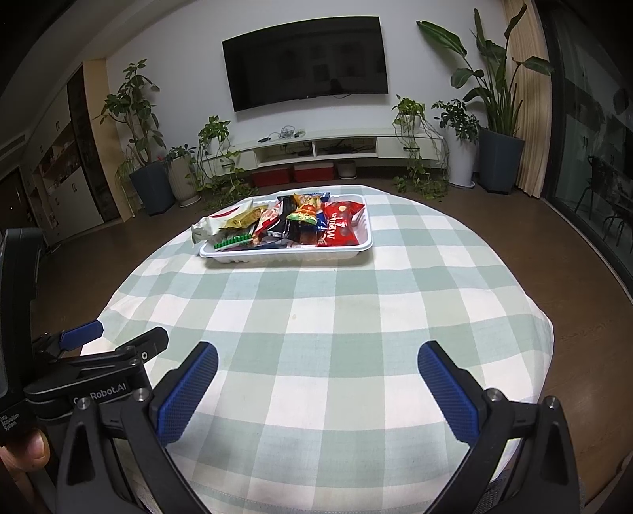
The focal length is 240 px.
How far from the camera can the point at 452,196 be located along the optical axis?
1608mm

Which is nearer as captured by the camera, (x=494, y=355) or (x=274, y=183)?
(x=494, y=355)

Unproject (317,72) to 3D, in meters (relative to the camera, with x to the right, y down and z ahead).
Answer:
(-0.002, -1.578, 1.417)

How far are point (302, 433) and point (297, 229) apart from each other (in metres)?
0.286

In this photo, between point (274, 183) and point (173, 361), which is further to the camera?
point (274, 183)

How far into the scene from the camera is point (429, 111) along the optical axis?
155.6cm

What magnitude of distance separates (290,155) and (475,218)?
152.7 cm

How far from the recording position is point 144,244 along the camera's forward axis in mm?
1628

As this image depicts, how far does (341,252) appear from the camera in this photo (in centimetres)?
32.6

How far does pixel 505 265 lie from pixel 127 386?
45.0cm

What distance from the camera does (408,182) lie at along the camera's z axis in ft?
5.733

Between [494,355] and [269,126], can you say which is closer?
[494,355]

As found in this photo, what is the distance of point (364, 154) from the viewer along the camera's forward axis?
5.557ft

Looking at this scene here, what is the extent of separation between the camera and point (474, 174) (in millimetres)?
1850

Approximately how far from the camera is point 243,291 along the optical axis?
12.77 inches

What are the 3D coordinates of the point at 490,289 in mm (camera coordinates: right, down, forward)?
(233, 22, 265)

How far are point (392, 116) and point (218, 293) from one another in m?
2.047

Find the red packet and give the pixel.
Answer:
(338, 229)
